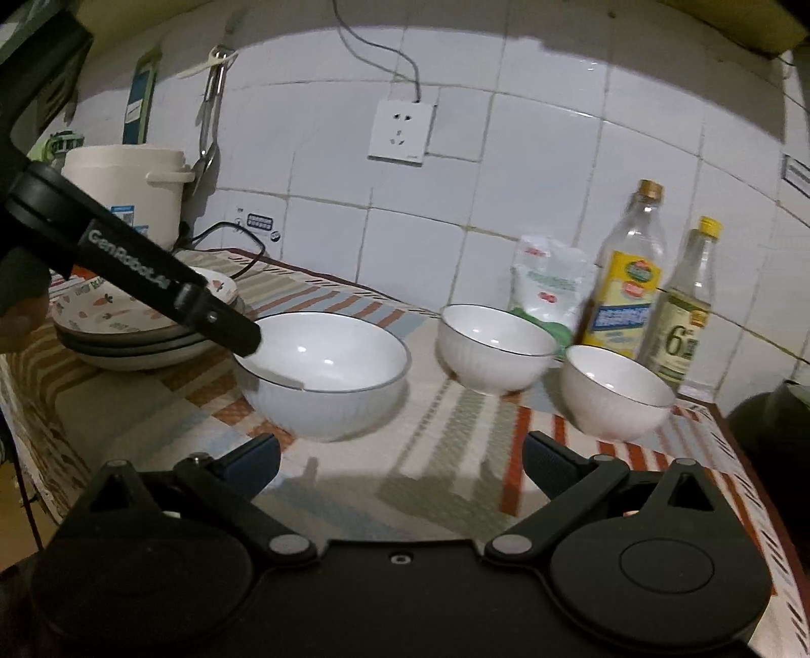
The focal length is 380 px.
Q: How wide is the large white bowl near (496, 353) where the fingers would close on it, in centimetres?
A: 10.1 centimetres.
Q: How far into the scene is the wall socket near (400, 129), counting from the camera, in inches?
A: 18.8 inches.
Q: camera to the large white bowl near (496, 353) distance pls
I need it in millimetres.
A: 301 millimetres.
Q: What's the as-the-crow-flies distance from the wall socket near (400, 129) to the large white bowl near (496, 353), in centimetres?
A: 37.5 centimetres.
